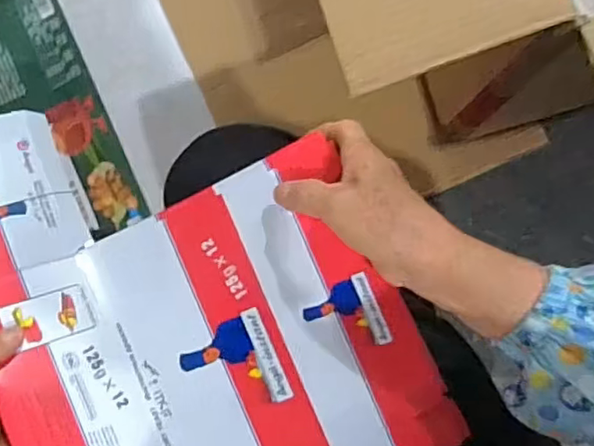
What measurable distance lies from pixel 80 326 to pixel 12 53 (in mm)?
634

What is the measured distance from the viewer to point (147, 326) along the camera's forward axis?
411mm

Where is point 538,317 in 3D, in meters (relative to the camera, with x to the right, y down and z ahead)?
(0.132, 0.058, 0.363)

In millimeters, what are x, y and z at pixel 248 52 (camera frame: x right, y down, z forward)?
(-79, -232, 875)

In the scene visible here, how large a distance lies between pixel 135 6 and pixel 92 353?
651 mm

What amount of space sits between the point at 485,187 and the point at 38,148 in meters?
0.658

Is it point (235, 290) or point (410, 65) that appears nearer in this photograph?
point (235, 290)

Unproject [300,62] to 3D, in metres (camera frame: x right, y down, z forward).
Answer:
(-0.007, -0.209, 0.856)

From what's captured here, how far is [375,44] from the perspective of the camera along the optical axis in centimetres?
55.0

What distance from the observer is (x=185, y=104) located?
2.854ft

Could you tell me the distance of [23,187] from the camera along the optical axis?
0.401 metres

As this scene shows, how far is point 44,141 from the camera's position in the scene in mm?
427

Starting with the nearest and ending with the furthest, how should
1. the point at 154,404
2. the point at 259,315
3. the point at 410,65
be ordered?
the point at 154,404 < the point at 259,315 < the point at 410,65

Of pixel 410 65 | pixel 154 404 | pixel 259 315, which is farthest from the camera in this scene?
pixel 410 65

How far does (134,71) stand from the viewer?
86.7 cm

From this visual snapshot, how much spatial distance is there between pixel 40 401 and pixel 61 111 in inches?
23.53

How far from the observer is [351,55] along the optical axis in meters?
0.551

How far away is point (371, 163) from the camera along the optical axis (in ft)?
1.298

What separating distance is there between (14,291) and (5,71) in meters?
0.604

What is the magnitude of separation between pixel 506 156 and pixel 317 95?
0.268 meters

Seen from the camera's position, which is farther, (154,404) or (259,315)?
(259,315)

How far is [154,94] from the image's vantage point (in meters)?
0.867
